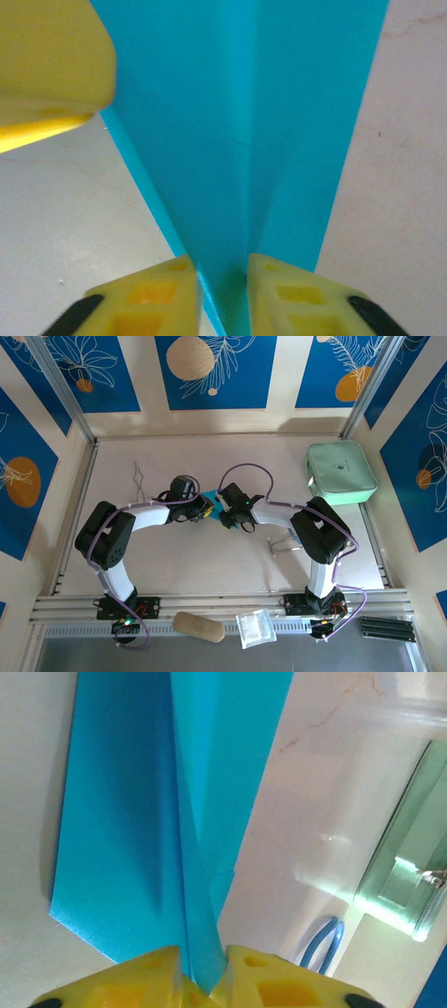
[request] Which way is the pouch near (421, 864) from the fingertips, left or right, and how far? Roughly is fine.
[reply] 11 inches right
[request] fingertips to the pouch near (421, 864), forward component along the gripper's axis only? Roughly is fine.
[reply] roughly 11 inches
